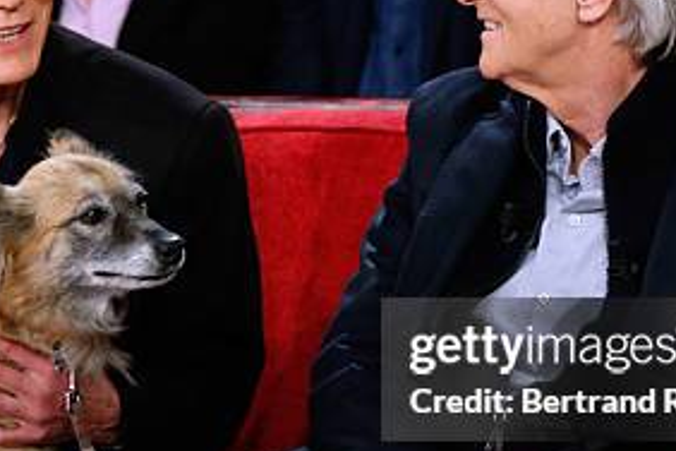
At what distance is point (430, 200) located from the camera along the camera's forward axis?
573 cm

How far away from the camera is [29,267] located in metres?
5.94

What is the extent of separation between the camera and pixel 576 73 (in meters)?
5.61

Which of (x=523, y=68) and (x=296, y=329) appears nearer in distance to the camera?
(x=523, y=68)

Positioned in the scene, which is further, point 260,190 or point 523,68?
point 260,190

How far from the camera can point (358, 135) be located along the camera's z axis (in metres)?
6.76

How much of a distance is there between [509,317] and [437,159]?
265mm

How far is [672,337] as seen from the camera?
539 centimetres

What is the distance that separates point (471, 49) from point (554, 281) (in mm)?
2888

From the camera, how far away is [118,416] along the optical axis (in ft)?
19.7

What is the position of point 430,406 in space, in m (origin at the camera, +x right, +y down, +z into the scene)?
(0.12, 0.23, 5.66)

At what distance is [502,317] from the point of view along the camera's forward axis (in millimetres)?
5675

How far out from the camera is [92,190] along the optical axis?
19.3 feet

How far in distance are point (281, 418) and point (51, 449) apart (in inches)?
28.2

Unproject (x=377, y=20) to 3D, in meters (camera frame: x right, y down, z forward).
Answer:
(0.08, -0.41, 9.03)

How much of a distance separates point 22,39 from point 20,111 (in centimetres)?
16

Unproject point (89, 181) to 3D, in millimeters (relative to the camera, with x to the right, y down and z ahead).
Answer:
(-324, -58, 5895)

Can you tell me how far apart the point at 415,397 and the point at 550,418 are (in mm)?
201

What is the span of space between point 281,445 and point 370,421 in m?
1.01

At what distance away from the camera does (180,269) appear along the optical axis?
6.10 meters
